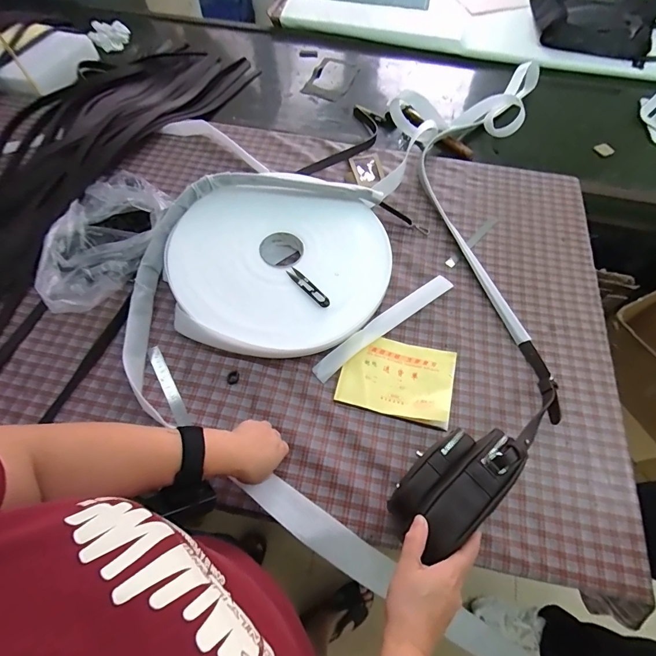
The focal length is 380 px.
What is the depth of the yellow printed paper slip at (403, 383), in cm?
60.0
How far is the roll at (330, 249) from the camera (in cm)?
67.5
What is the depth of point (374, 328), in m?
0.635
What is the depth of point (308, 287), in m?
0.638
